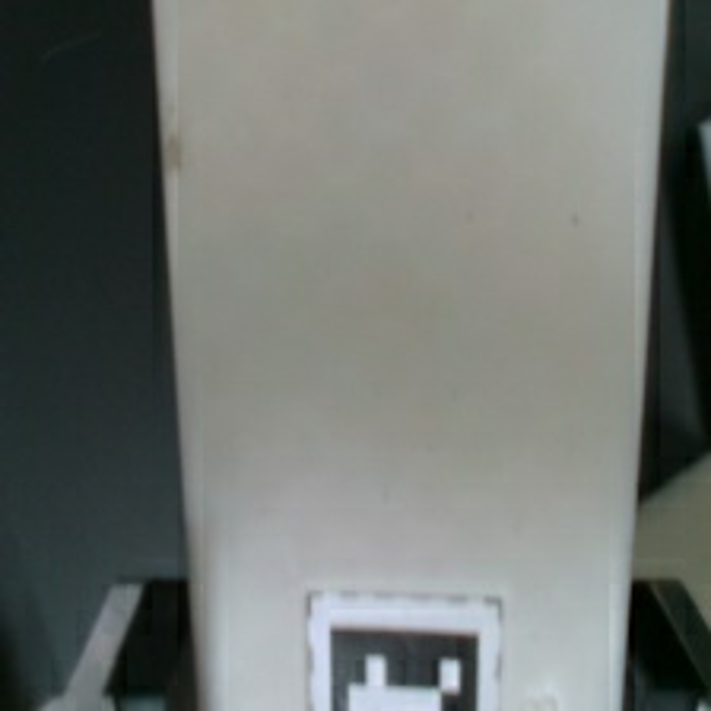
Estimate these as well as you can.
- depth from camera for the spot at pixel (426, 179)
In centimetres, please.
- 6.1 cm
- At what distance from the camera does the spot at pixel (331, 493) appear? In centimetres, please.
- 6.6 cm
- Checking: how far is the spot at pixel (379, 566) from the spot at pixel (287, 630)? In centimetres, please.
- 1.4 cm
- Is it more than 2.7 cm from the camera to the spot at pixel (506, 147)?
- yes
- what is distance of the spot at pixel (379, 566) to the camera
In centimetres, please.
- 6.7 cm
